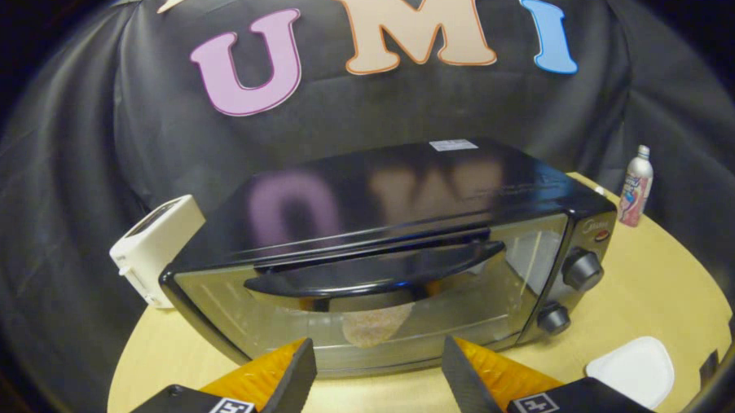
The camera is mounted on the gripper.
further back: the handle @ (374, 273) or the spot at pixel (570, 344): spot at pixel (570, 344)
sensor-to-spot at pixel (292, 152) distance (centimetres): 63
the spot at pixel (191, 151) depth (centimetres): 60
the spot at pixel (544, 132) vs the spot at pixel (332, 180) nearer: spot at pixel (332, 180)
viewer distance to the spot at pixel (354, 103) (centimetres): 56
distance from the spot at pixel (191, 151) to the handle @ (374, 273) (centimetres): 72
